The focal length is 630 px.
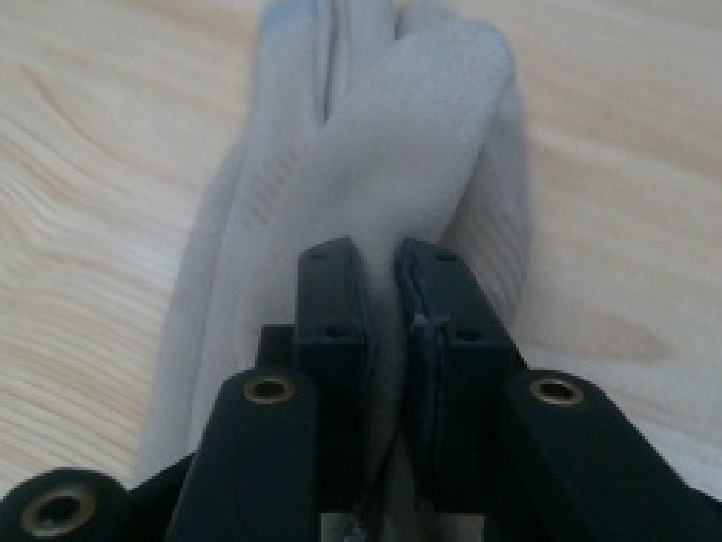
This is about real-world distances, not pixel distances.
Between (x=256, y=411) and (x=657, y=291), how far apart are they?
11.4cm

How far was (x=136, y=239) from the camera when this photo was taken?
15.2 cm

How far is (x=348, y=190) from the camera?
9.7cm

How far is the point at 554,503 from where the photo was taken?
0.06 meters

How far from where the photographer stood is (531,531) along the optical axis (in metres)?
0.06

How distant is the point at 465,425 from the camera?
7.1 cm

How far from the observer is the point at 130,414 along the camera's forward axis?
12.9 cm

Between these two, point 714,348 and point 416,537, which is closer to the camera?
point 416,537

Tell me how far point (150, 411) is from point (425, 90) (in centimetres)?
7.8

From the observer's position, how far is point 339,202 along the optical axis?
0.318 feet

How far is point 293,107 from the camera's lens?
134 millimetres

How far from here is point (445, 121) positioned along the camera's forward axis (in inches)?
3.90

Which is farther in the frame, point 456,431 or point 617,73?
point 617,73

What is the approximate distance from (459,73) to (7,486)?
0.12 metres

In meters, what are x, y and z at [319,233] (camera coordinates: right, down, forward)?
(-0.007, -0.006, 0.097)

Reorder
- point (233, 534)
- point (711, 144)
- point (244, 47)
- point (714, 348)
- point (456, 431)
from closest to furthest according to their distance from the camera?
point (233, 534) < point (456, 431) < point (714, 348) < point (711, 144) < point (244, 47)

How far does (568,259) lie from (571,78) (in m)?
0.06

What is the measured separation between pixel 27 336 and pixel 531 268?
0.12m

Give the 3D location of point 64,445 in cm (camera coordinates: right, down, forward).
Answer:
(-6.2, 3.7, 12.6)

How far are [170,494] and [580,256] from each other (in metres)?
0.12

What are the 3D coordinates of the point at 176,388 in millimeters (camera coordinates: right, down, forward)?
(-36, 23, 118)

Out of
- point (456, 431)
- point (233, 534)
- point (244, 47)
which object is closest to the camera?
point (233, 534)

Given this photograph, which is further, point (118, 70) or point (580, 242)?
point (118, 70)
